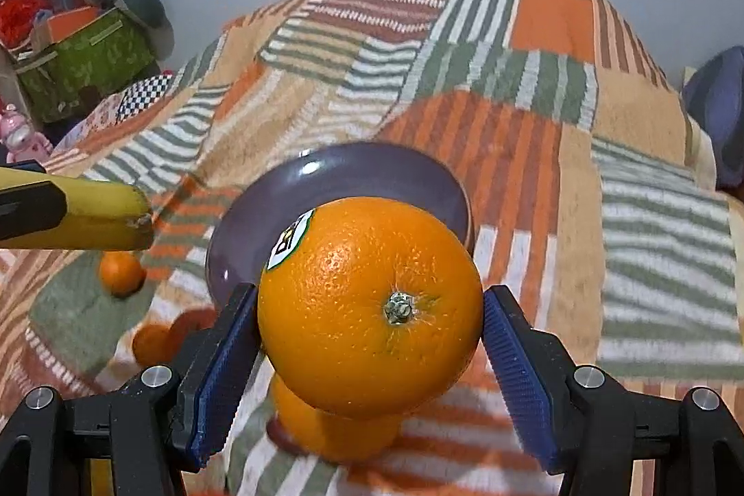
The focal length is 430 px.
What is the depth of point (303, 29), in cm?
53.8
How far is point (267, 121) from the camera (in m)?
0.444
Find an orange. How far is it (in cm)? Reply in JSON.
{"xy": [372, 306], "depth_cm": 9.4}
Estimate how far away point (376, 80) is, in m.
0.492
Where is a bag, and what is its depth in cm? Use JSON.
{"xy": [725, 92], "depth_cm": 90.5}
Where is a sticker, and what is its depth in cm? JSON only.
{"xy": [295, 238], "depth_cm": 10.6}
